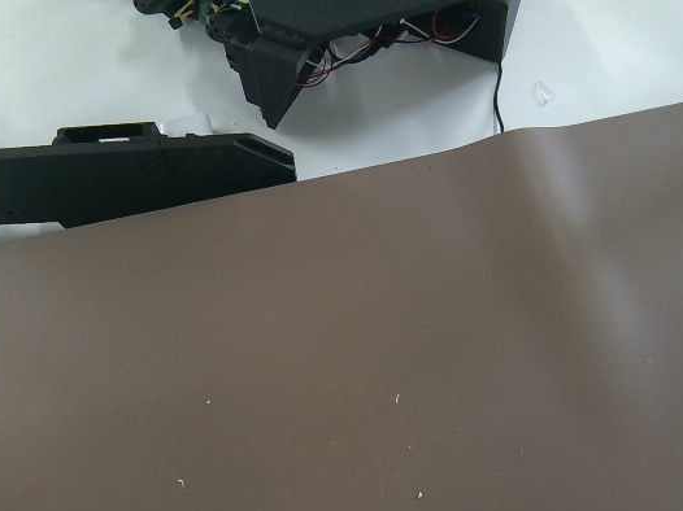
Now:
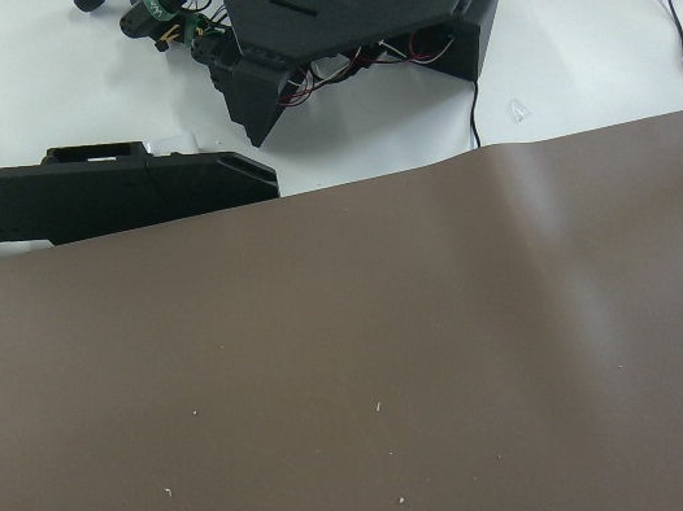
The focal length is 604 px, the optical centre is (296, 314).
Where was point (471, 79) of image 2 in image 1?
[496, 61]
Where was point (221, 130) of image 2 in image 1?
[236, 111]
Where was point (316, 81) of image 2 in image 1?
[334, 60]
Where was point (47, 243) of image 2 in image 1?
[57, 225]
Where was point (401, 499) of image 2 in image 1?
[420, 494]
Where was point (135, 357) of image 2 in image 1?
[148, 344]
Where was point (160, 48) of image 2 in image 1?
[173, 25]
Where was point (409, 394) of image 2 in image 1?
[429, 387]
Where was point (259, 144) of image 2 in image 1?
[274, 126]
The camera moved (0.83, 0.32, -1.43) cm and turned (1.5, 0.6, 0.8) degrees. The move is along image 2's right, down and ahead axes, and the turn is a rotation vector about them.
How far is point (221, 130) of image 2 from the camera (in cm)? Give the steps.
Same point in image 1: (236, 111)
Lens distortion: small
Corrected for the turn = (236, 111) rotated by (-1.5, -0.6, -0.8) degrees = (227, 129)
Disparity in x = 227 - 221 = 6 px, too small to triangulate
Estimated depth ≈ 69.8 cm
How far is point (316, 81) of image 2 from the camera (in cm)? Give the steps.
Same point in image 1: (334, 60)
Lens distortion: small
Corrected for the turn = (334, 60) rotated by (-1.5, -0.6, -0.8) degrees = (324, 78)
Disparity in x = 324 - 316 = 8 px, too small to triangulate
Estimated depth ≈ 70.6 cm
